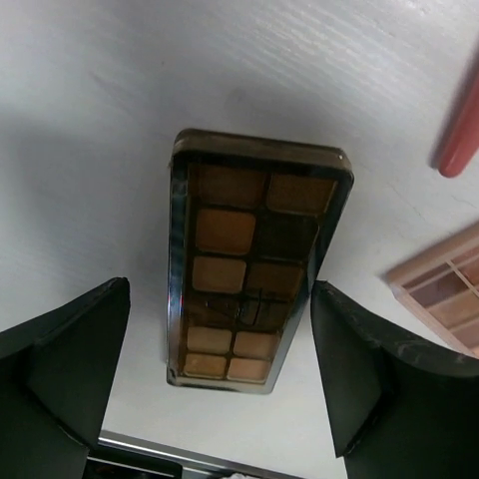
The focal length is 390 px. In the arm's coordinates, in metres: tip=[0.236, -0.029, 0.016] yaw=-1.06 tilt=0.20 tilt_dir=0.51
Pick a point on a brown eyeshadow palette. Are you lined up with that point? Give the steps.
Brown eyeshadow palette: pixel (254, 260)
Where the gripper would land: (217, 287)
Error right in the image: about 0.013 m
Error up in the image: about 0.015 m
Image right, in the arm's axes = (cos(yaw), sin(yaw)) = (cos(-1.06), sin(-1.06)) = (0.489, -0.872)
Image up, in the arm's axes = (-sin(yaw), cos(yaw)) = (0.872, 0.489)
Move = error right * image right + error up * image up = 0.013 * (0.489, -0.872) + 0.015 * (0.872, 0.489) = (0.019, -0.004) m
Goal = tip + move = (0.236, -0.029) + (0.019, -0.004) = (0.255, -0.033) m
Distance to move = sqrt(0.019^2 + (-0.004)^2) = 0.019 m
Lined up (within 0.02 m)? 0.019 < 0.02, so yes
